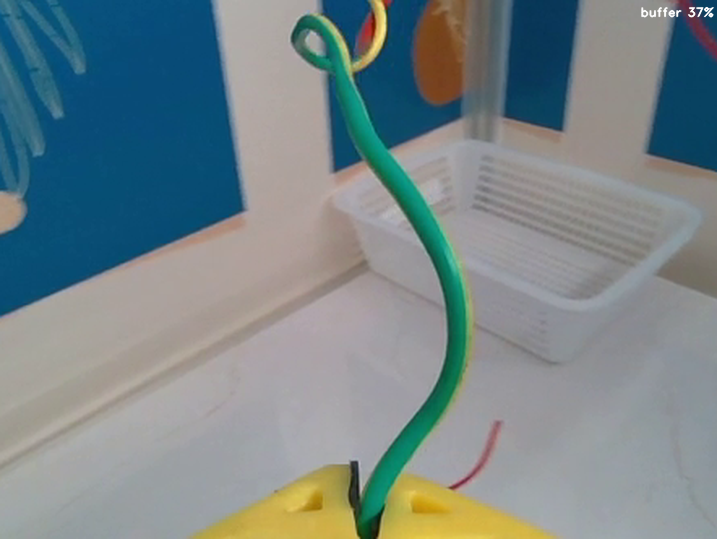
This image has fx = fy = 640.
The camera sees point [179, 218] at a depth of 62.8 cm.
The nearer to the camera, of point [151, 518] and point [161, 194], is point [151, 518].
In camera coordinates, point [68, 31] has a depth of 49.5 cm.
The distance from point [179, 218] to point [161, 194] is 3.4 cm.
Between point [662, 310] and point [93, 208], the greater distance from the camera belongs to point [662, 310].
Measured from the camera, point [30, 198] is 51.9 cm away.
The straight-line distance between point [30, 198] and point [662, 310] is 64.4 cm.
